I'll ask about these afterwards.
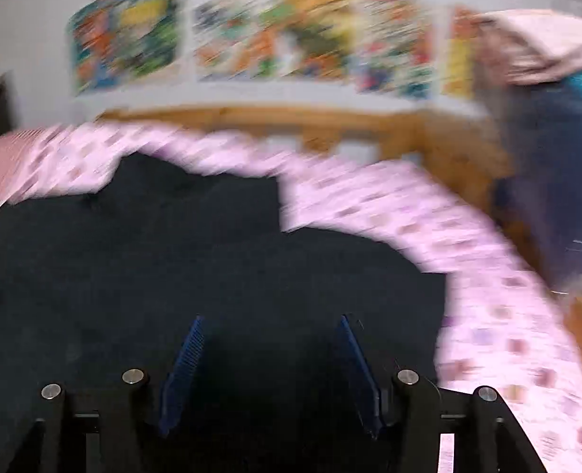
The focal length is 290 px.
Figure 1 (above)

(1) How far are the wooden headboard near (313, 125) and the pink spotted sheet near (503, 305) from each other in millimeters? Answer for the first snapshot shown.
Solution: roughly 809 mm
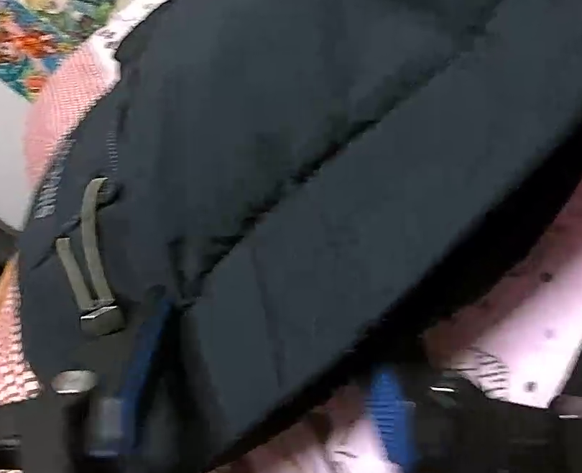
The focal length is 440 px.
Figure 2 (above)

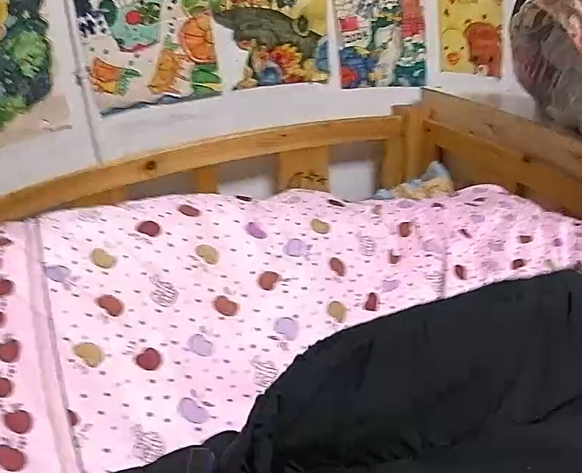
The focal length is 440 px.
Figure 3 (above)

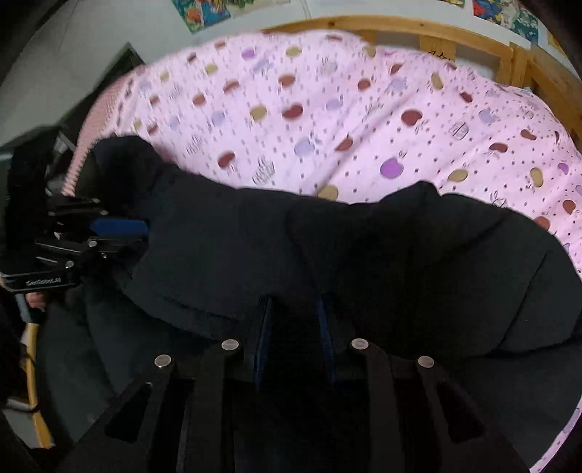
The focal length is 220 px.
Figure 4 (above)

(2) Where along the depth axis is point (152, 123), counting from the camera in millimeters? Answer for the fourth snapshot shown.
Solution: roughly 240 mm
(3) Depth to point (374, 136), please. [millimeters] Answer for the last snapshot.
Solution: roughly 163 mm
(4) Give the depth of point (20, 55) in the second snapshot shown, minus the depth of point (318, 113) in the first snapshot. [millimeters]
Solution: 251 mm
